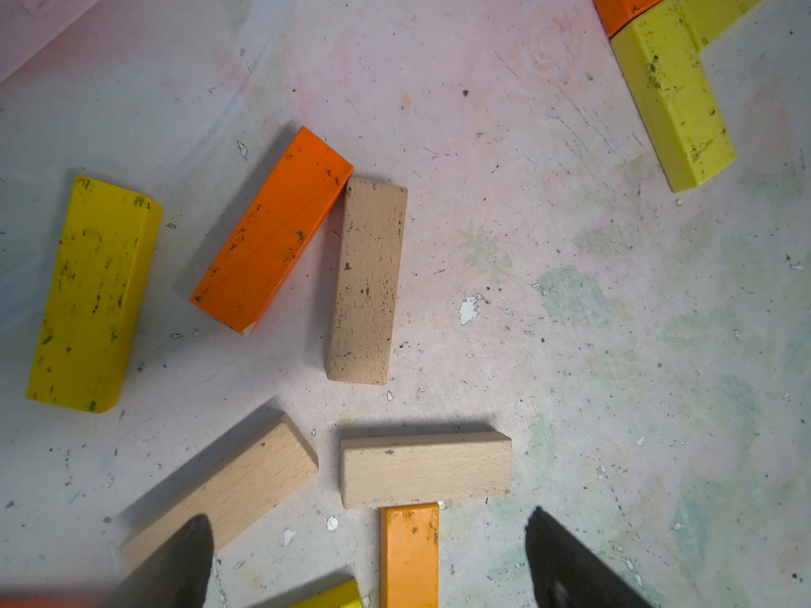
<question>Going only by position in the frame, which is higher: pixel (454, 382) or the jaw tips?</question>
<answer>In the frame, pixel (454, 382) appears higher than the jaw tips.</answer>
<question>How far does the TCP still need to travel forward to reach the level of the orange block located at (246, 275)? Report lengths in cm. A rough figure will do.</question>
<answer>In the gripper's forward direction, the gap from the tips to the orange block located at (246, 275) measures 8 centimetres.</answer>
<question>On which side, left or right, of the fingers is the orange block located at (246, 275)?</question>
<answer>Aligning the TCP with the orange block located at (246, 275) requires a shift to the left.</answer>
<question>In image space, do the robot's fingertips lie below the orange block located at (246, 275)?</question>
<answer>Yes.</answer>
